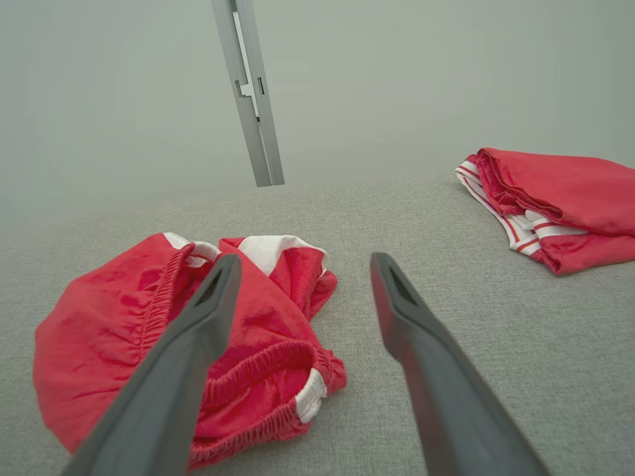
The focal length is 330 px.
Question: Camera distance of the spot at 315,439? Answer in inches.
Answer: Approximately 7.4 inches

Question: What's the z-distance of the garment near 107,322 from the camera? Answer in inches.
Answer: Approximately 6.9 inches

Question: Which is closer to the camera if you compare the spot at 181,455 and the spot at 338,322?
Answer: The spot at 181,455

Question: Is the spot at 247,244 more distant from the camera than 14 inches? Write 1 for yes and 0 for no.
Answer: 0

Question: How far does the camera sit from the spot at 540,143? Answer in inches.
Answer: Approximately 30.3 inches

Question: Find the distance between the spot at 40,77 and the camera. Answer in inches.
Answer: Approximately 28.3 inches

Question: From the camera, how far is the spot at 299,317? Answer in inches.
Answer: Approximately 8.8 inches

